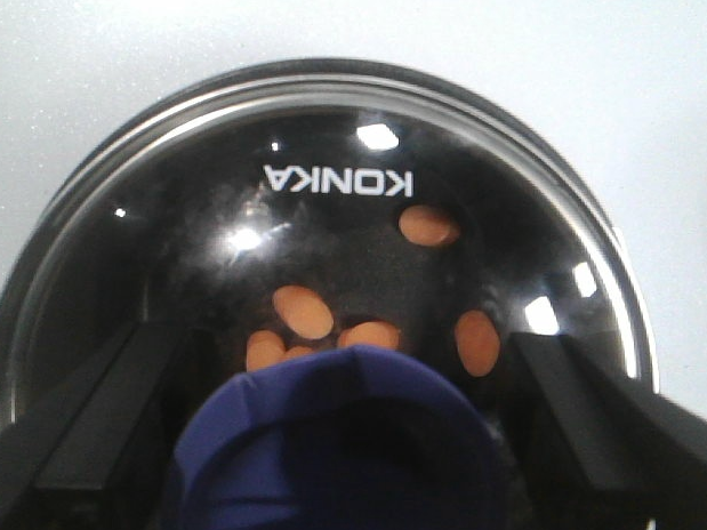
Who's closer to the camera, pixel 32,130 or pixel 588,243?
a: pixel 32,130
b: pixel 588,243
b

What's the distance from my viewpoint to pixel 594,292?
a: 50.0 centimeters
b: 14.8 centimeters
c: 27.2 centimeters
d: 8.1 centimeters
b

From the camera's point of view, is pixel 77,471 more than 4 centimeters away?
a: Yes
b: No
a

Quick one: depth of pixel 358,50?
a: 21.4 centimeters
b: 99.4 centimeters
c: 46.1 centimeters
a

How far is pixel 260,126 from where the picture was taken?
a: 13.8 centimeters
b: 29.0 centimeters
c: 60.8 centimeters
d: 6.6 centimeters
a

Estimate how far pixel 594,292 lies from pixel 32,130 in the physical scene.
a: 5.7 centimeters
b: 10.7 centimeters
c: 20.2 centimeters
c

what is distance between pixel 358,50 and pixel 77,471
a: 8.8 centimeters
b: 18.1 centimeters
b

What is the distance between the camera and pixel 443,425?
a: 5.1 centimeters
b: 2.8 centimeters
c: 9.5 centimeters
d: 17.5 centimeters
c

